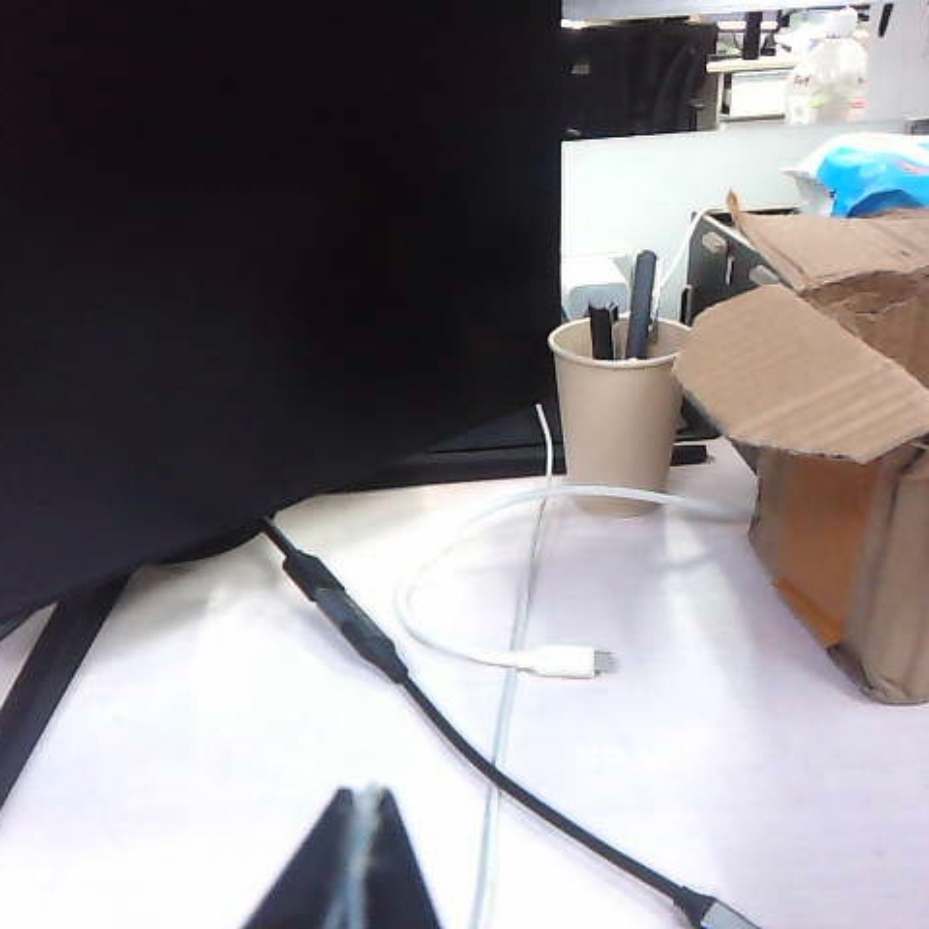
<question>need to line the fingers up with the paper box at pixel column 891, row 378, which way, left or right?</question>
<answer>right</answer>
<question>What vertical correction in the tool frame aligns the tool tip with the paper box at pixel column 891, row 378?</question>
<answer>down by 1.2 inches</answer>
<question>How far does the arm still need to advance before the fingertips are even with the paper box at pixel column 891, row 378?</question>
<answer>about 7.6 inches</answer>
